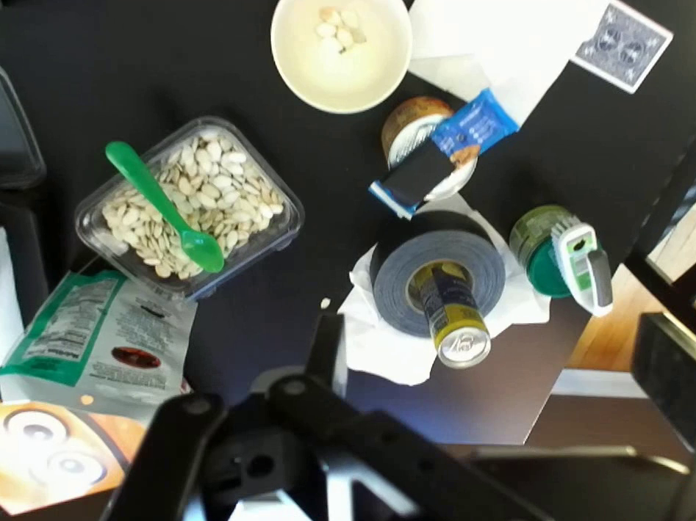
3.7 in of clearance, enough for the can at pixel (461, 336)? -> Yes
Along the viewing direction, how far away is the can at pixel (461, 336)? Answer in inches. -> 20.9
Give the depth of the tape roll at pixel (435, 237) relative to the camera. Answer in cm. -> 57.1
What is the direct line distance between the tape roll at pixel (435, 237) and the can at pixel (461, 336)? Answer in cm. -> 11.1
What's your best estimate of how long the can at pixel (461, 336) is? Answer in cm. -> 12.1
